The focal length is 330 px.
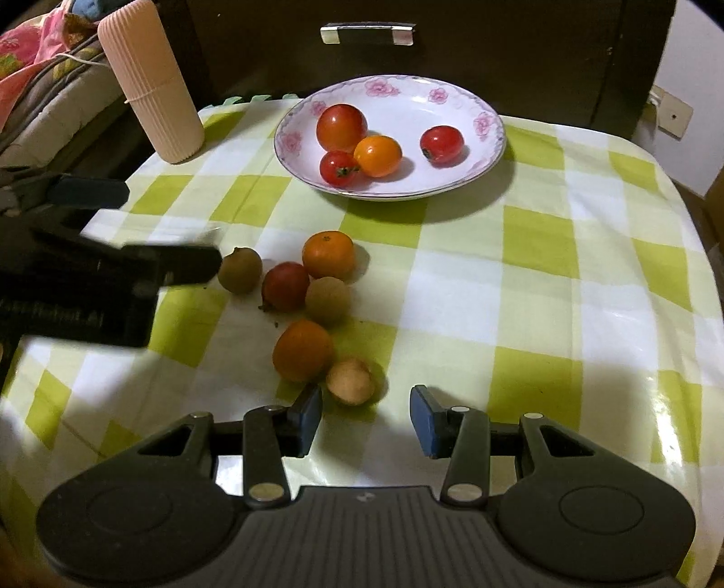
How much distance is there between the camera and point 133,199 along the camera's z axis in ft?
0.92

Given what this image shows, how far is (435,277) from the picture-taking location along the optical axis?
0.21 metres

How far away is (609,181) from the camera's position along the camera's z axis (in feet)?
0.73

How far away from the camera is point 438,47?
0.24 metres

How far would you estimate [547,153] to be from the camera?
0.25m

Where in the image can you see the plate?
[453, 181]

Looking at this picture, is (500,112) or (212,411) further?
(500,112)

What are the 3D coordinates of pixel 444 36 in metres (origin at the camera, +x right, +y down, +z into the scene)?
(0.074, -0.261, 0.229)

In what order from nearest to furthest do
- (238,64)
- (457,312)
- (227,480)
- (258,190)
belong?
(227,480) → (457,312) → (258,190) → (238,64)

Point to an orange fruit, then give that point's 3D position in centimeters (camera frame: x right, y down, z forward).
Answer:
(302, 349), at (-3.1, 1.8, 16.7)

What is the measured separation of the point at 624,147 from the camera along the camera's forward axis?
0.23 m

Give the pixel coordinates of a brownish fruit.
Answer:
(241,270)

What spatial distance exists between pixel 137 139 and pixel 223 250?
28.9 centimetres

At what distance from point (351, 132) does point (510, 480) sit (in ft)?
0.84

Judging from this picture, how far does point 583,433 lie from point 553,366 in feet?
0.14

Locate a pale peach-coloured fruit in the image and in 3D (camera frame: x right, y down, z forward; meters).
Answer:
(350, 381), at (-0.007, 0.033, 0.163)

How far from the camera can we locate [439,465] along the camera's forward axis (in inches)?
6.16

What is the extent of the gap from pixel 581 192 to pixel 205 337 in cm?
30.8

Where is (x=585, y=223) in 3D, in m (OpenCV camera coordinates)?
(0.170, -0.070, 0.213)

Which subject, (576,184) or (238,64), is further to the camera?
(238,64)

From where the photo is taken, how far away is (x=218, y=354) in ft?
0.64
